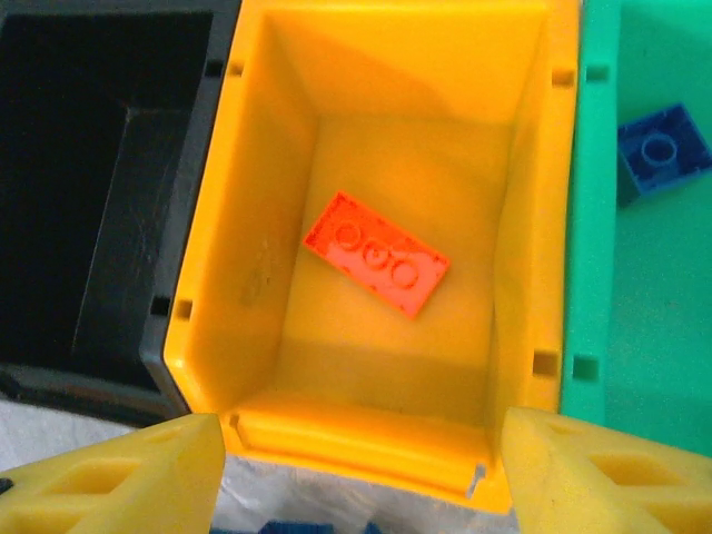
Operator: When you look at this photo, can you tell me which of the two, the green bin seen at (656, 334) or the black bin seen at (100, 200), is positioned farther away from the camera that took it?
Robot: It's the black bin.
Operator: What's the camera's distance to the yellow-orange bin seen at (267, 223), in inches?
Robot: The camera is 7.2 inches from the yellow-orange bin seen at (267, 223).
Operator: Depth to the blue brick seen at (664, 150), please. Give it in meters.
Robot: It's about 0.179 meters away.
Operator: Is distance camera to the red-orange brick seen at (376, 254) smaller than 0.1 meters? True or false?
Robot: false
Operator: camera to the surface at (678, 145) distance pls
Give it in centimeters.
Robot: Somewhere near 17.9 centimeters.
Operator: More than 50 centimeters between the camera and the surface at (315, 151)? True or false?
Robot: false
